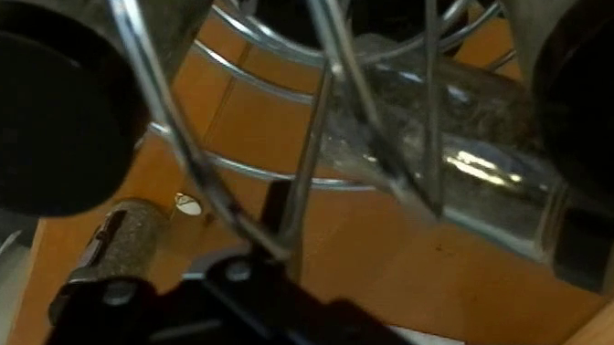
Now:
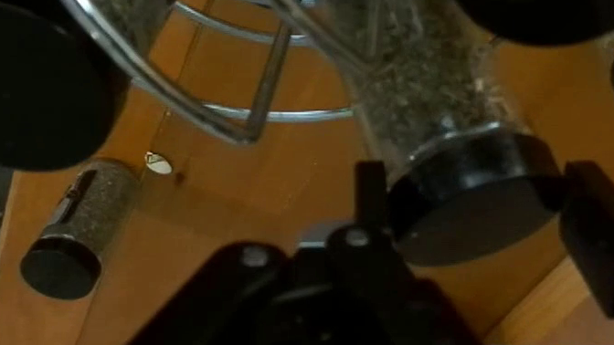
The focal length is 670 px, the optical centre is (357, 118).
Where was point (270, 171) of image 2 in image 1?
hidden
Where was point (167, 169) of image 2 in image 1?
[197, 210]
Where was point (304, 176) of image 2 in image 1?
[335, 220]
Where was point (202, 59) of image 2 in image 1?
[237, 102]
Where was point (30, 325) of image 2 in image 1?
out of view
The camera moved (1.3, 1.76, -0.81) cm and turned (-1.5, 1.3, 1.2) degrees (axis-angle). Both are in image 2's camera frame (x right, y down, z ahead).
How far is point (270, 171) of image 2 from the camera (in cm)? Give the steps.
Match in image 1: hidden, so can't triangulate
Depth by eye ≈ 47.1 cm
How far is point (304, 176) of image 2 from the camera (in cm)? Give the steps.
Match in image 1: (335, 220)
Lens distortion: small
With the camera's turn undone = (335, 220) rotated by (1.5, -1.3, -1.2) degrees = (322, 203)
Disparity in y = 203 - 176 = 27 px
Pixels from centre = 203 - 118 = 85 px
Depth = (focal length · move down - pixels from centre · move ahead) / disparity = (670 · 1.76 - 85 · (-0.81)) / 27 = (1179.2 - (-68.85)) / 27 = 1248.05 / 27 = 46.2 cm
